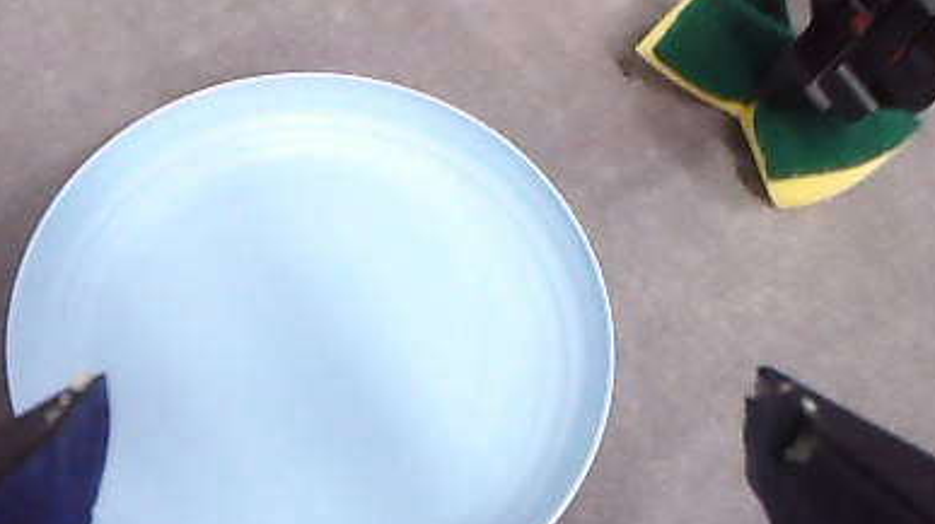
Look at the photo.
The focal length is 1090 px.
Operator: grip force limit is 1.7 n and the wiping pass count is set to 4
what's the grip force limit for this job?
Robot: 1.7 n
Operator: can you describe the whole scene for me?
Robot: a round, pale blue plate lies on a greyish surface, and it looks empty. up in the top right corner, a dark gripper is pinching a yellow sponge with a green scrubbing side so that it bends. two dark gripper fingers poke in from the lower left and lower right edges.
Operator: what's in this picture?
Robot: a light blue plate sits on a grey surface, with a green and yellow sponge held in a black gripper at the top right.
Operator: Measure how far the point located at <733, 42> is from the gripper's fingertips. (Unit: inches)
Robot: roughly 14.1 inches
